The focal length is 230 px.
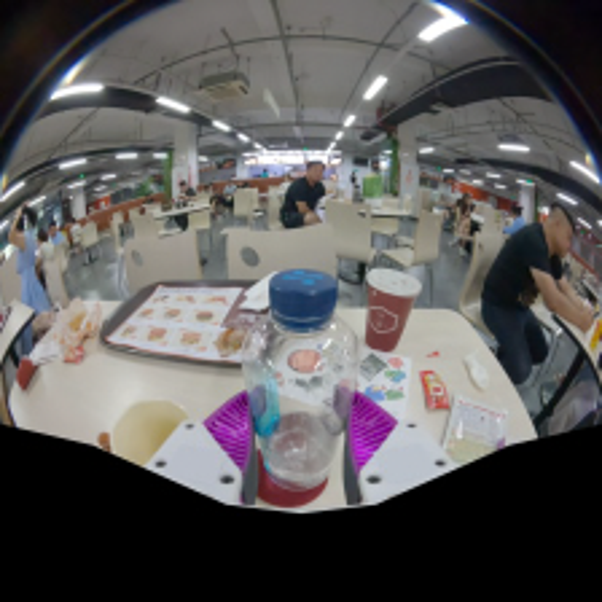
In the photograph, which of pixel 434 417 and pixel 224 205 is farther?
pixel 224 205

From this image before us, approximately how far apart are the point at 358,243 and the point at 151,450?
1.685 metres

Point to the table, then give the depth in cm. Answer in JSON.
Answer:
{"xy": [122, 391], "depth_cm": 28.0}

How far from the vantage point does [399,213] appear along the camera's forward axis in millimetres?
1875

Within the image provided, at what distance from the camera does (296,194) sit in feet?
7.421

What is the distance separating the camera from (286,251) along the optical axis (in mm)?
720

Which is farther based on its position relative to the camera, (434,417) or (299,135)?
(299,135)

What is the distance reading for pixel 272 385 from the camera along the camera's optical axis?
3.36 inches

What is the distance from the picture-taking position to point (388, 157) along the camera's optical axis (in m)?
5.577

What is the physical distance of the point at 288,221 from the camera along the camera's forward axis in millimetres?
2313

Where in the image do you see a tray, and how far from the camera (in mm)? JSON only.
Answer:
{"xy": [184, 323], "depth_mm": 451}

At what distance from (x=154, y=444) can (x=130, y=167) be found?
8000 mm

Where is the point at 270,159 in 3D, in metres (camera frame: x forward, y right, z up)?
(6.625, -1.055, 4.548)

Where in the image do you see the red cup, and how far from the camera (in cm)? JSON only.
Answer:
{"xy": [393, 307], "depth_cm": 34.7}

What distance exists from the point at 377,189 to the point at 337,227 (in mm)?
886

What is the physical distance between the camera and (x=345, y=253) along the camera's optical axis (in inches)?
68.11

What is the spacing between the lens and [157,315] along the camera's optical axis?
0.474 m

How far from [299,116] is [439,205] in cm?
459.8

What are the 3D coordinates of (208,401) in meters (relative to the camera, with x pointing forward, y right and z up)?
(0.296, -0.136, -0.147)

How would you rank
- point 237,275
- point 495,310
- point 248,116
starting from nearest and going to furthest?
point 237,275 < point 495,310 < point 248,116

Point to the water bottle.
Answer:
(302, 391)
